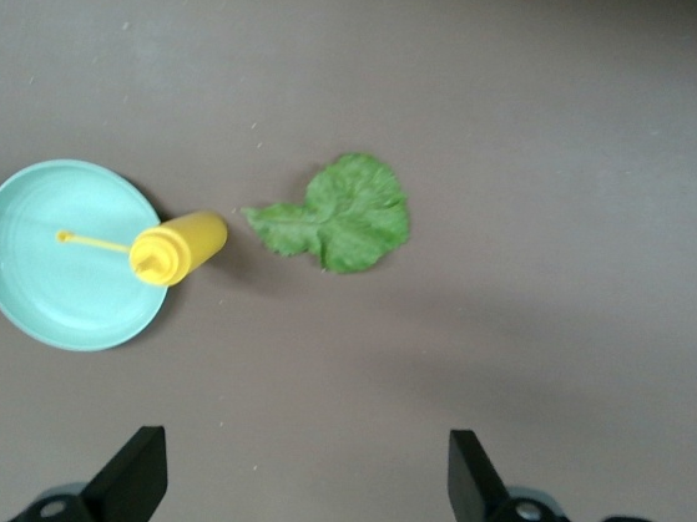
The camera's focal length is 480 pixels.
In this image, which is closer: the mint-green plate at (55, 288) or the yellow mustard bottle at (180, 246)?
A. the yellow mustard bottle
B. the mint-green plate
A
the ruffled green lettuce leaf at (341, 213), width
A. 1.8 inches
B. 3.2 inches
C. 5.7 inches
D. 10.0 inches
C
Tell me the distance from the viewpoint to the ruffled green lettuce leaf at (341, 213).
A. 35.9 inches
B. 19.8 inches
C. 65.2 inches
B
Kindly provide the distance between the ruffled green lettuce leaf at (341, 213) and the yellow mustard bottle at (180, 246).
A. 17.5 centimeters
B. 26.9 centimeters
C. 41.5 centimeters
A
